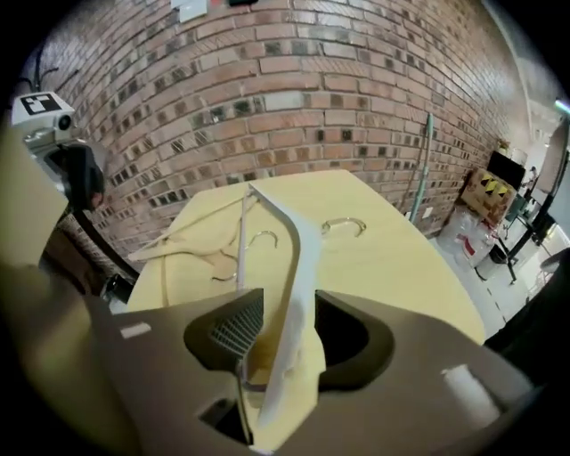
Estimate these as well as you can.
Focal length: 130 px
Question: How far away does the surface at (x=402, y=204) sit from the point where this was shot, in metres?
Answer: Roughly 0.646 metres from the viewpoint.

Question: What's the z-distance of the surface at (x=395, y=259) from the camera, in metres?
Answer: That's 0.180 metres.

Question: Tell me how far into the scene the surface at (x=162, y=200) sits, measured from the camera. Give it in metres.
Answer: That's 0.473 metres.

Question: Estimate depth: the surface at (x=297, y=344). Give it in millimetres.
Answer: The depth is 116 millimetres.

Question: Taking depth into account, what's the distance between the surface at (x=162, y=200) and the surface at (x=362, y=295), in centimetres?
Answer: I get 75.6 centimetres.

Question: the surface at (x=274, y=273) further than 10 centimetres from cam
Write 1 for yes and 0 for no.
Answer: 1

